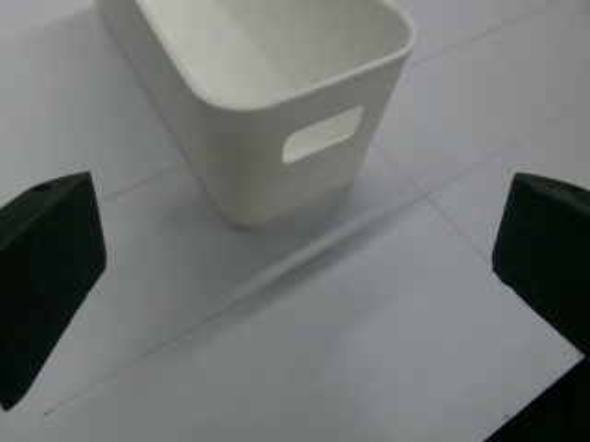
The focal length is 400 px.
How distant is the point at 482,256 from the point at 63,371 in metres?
0.21

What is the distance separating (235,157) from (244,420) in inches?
4.36

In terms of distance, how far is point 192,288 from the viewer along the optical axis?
0.20 meters

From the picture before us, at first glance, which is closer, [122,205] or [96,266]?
[96,266]

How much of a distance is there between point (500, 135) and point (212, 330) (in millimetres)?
218

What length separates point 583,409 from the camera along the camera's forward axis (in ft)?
0.59

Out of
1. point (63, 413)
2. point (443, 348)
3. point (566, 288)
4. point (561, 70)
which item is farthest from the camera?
point (561, 70)

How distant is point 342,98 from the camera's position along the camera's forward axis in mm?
157

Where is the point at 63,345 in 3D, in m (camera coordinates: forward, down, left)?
(0.178, 0.058, 0.107)

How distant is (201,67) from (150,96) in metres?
0.04

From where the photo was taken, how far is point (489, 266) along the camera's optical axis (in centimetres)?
21.6

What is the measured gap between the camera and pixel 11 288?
2.37 inches

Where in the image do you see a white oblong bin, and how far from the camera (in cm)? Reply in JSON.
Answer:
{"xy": [251, 157], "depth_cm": 16.1}

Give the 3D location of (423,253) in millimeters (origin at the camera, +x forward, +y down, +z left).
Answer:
(218, 17, -68)

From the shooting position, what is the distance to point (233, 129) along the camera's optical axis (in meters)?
0.14

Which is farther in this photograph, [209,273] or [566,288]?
[209,273]

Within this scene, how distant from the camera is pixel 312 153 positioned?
7.16 inches

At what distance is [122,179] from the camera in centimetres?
23.0
